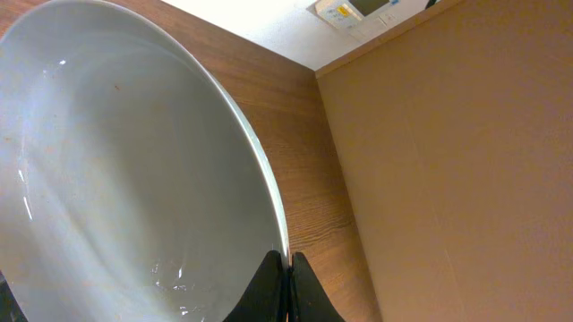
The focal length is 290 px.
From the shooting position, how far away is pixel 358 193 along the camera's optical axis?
2.410 feet

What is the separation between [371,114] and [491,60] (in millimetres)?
261

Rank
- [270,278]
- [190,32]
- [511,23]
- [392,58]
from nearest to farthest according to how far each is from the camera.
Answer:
[270,278]
[190,32]
[511,23]
[392,58]

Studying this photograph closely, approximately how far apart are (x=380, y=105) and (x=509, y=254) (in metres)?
0.404

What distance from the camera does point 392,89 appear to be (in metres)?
0.690

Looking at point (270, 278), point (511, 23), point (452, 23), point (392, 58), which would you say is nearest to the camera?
point (270, 278)

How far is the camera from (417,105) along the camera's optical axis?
0.655 meters

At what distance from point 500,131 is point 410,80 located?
20.9 centimetres

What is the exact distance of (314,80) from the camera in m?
0.799

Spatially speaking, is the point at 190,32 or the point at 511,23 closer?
the point at 190,32

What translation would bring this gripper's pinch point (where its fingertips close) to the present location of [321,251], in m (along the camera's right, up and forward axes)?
(0.075, -0.146, 0.479)

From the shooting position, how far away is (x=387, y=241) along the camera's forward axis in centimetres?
69.1

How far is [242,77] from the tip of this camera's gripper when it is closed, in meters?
0.498

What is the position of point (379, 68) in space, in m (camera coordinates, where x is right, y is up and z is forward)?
(0.233, 0.225, 0.709)

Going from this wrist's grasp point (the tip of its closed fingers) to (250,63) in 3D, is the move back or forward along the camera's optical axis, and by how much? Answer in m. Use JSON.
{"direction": "forward", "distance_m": 0.489}

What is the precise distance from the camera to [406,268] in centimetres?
66.4

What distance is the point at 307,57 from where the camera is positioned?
73.1 centimetres

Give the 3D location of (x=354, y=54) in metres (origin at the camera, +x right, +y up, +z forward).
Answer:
(0.180, 0.272, 0.742)

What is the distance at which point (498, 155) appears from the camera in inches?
22.30

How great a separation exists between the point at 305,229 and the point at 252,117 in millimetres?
234

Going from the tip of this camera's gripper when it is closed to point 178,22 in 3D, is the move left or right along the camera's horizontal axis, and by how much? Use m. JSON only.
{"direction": "left", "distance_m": 0.169}

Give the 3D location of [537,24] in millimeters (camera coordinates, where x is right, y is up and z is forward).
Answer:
(470, 252, 534)

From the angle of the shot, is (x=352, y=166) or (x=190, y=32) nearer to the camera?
(x=190, y=32)

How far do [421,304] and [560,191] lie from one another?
0.351 metres

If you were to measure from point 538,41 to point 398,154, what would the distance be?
0.324m

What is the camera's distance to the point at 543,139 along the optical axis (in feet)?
1.733

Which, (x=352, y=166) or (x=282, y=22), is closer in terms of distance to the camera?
(x=282, y=22)
